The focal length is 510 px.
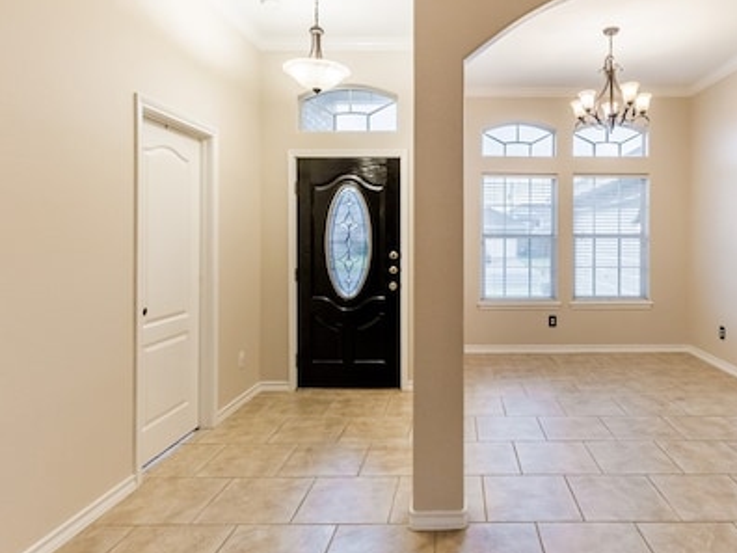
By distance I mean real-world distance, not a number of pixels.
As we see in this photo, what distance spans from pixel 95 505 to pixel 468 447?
6.69ft

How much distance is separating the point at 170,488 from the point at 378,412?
1.58 metres

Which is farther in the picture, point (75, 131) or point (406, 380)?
point (406, 380)

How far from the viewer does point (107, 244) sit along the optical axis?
2771 mm

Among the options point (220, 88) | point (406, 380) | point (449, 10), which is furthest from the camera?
point (406, 380)

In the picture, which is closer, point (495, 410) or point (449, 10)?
point (449, 10)

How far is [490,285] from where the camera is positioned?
602cm

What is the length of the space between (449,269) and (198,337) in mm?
2276

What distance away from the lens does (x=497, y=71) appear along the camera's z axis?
514 centimetres

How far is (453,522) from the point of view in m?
2.40

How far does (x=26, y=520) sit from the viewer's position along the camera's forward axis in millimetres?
2358

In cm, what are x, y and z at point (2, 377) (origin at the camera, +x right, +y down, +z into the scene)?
(-141, 38, 223)

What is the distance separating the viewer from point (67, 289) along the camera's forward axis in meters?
2.53

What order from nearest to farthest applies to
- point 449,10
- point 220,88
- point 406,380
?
1. point 449,10
2. point 220,88
3. point 406,380

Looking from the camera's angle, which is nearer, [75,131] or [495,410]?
[75,131]

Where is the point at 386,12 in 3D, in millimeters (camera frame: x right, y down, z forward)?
(151, -2035, 3827)

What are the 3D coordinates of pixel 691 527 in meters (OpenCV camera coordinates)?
(1.51, 1.17, 2.27)

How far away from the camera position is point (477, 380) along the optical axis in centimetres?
488

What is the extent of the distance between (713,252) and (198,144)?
16.8 feet

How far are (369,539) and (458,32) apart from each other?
232 cm

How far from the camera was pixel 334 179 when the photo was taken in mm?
4614

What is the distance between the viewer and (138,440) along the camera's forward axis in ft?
10.1

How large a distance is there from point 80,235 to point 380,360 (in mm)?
2719
